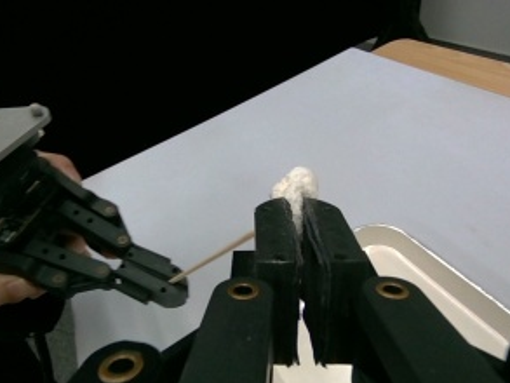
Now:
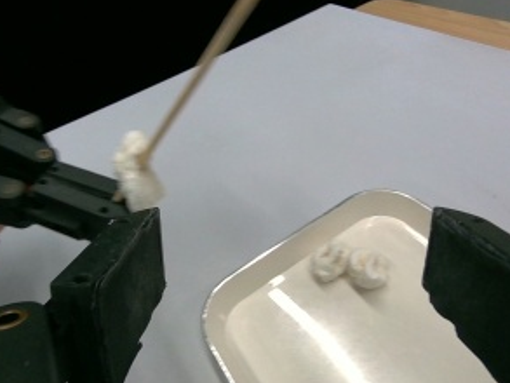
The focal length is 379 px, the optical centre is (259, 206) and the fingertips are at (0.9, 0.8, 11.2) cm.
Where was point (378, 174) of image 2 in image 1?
[380, 210]
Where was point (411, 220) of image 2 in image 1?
[402, 249]
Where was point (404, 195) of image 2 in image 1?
[397, 230]
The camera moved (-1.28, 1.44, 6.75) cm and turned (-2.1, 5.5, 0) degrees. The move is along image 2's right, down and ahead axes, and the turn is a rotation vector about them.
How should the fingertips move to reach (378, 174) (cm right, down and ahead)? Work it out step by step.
In image 1: (380, 210)
Lens distortion: small
Without the rotation = (380, 210) rotated by (2.1, -5.5, 0) degrees = (341, 196)
Disparity in x = 341 - 378 = -37 px
Pixels from centre = 341 - 259 = 82 px
Depth = (focal length * move right - pixels from centre * move ahead) / disparity = (379 * (-1.28) - 82 * 6.75) / (-37) = (-485.12 - 553.5) / (-37) = -1038.62 / (-37) = 28.1 cm
Right of the camera = (x - centre x) * depth / focal length = (378 - 259) * 28.1 / 379 = 8.8 cm
Down from the camera = (y - centre y) * depth / focal length = (174 - 206) * 28.1 / 379 = -2.4 cm
Offset = (right, down, depth) - fingertips = (8.8, -2.4, 28.1) - (0.9, 0.8, 11.2) = (7.9, -3.2, 16.9) cm
Between the fingers? no
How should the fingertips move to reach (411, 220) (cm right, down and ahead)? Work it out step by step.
In image 1: (402, 249)
Lens distortion: small
Without the rotation = (402, 249) rotated by (2.1, -5.5, 0) degrees = (361, 234)
Disparity in x = 361 - 411 = -50 px
Pixels from centre = 361 - 259 = 102 px
Depth = (focal length * move right - pixels from centre * move ahead) / disparity = (379 * (-1.28) - 102 * 6.75) / (-50) = (-485.12 - 688.5) / (-50) = -1173.62 / (-50) = 23.5 cm
Right of the camera = (x - centre x) * depth / focal length = (411 - 259) * 23.5 / 379 = 9.4 cm
Down from the camera = (y - centre y) * depth / focal length = (220 - 206) * 23.5 / 379 = 0.9 cm
Offset = (right, down, depth) - fingertips = (9.4, 0.9, 23.5) - (0.9, 0.8, 11.2) = (8.5, 0.1, 12.3) cm
Between the fingers? no
